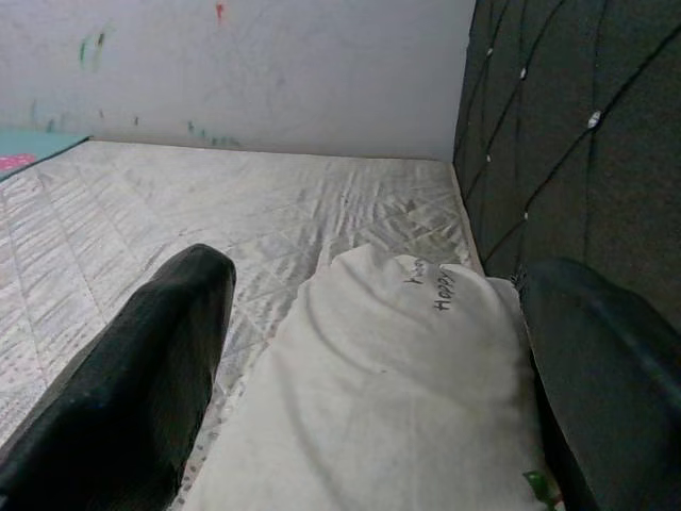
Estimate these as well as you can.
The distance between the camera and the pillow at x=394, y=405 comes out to 15 inches.
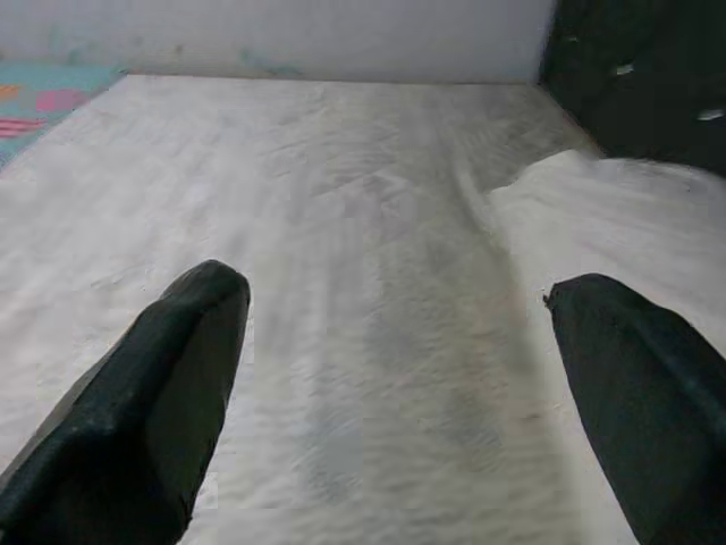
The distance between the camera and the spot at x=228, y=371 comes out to 4 inches.
